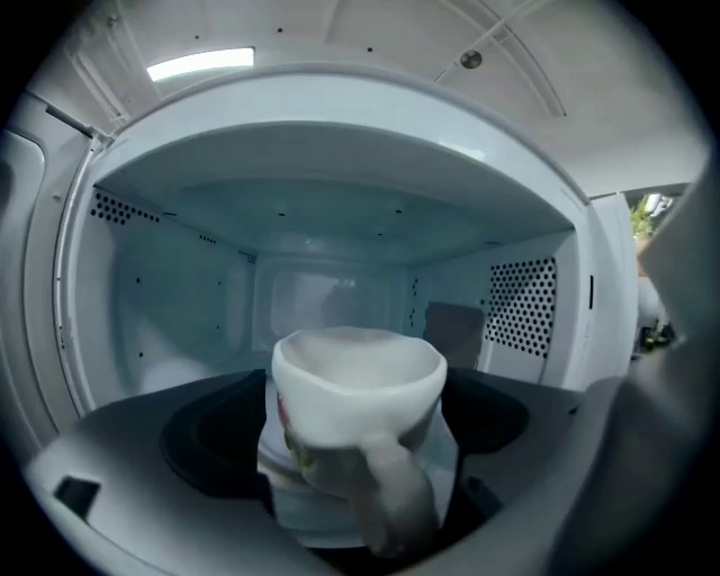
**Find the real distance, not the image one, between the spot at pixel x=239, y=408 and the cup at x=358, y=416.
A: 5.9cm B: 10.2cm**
A

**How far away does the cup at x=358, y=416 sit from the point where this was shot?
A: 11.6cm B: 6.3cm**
B

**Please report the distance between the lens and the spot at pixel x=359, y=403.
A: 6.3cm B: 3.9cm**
A

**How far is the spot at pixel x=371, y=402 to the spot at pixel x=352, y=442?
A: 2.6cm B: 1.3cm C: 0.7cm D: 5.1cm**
A

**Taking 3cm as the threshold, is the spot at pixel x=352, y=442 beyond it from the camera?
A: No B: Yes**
B

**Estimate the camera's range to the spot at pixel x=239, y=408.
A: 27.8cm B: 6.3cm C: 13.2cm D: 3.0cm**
B

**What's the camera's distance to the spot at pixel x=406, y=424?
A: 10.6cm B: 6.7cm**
B

